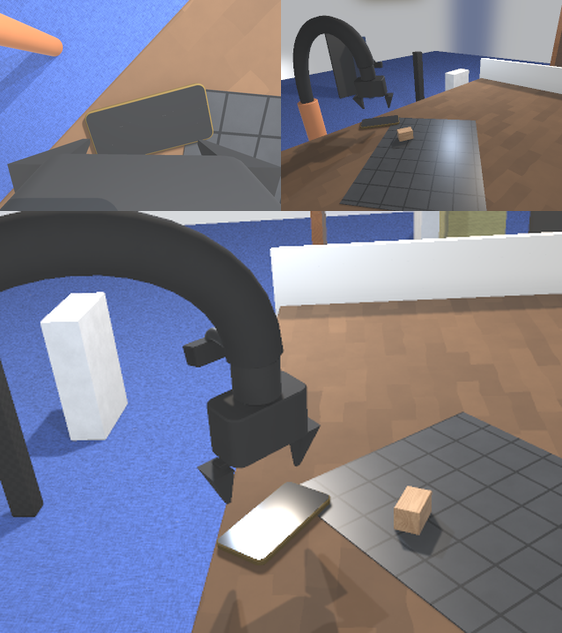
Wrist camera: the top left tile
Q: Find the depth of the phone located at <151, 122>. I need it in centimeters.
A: 19.7 cm.
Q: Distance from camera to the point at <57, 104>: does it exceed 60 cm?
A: Yes.
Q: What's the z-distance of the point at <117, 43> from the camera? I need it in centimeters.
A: 80.6 cm.
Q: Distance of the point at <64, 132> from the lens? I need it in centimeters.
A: 88.5 cm.
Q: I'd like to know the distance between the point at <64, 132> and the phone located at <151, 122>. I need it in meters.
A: 0.810 m.
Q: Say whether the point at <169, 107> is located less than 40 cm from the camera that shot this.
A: Yes.
